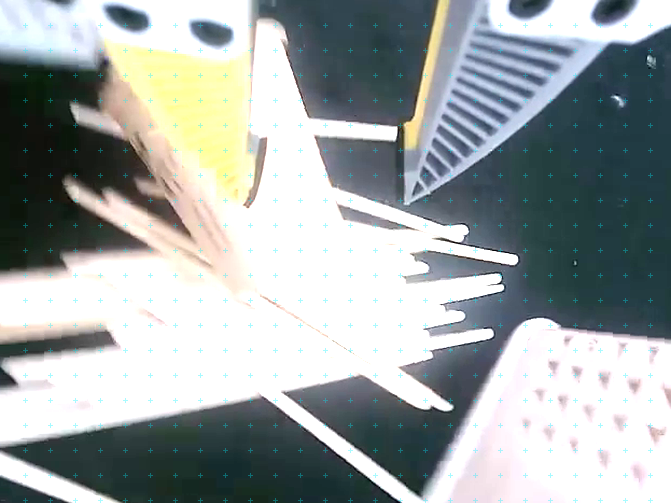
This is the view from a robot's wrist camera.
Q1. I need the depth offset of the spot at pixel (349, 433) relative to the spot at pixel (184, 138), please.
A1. 148 mm behind.

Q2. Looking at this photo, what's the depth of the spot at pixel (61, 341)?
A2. Maybe 209 mm.

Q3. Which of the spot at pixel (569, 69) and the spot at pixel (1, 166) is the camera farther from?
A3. the spot at pixel (1, 166)

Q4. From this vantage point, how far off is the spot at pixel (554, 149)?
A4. That's 300 mm.

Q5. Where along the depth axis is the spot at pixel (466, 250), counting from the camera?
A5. It's 277 mm away.

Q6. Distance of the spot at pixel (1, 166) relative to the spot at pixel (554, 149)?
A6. About 289 mm, straight-line.

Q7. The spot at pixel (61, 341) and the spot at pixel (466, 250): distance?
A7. My estimate is 205 mm.

